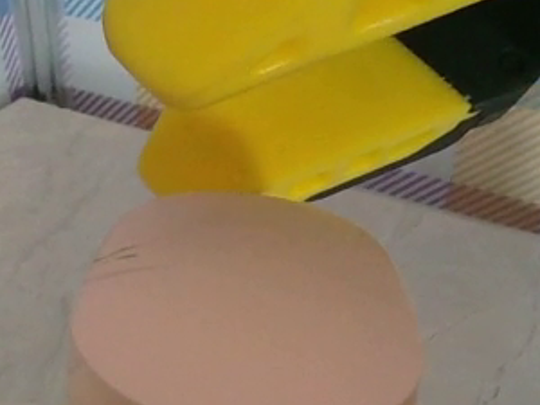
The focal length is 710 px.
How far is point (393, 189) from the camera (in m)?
0.70
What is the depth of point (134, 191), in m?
0.62
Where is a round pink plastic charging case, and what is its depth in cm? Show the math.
Pixel: (251, 359)
Opposite edges: (69, 382), (413, 404)
Apparent span = sqrt((413 - 69)**2 + (404 - 382)**2) = 345 px
Actual span ~ 3.4 cm
Depth = focal length * actual span / apparent span = 710 * 3.4 / 345 = 7.0 cm
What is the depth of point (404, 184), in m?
0.69
